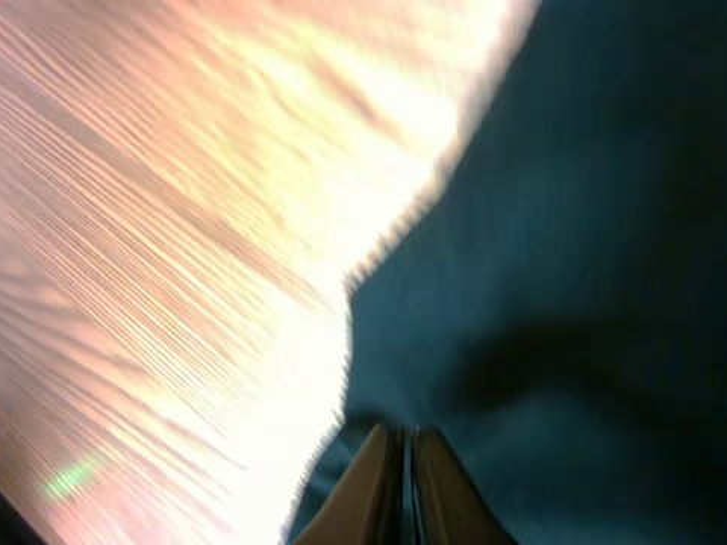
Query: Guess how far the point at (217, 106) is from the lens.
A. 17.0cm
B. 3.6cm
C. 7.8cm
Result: A
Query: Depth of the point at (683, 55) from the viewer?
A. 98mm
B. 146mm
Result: A
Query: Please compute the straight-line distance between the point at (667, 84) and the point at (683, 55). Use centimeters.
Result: 0.6cm
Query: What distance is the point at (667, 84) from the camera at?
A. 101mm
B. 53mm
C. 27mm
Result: A
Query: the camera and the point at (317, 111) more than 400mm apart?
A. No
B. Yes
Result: A
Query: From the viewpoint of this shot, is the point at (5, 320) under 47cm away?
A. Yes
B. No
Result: A
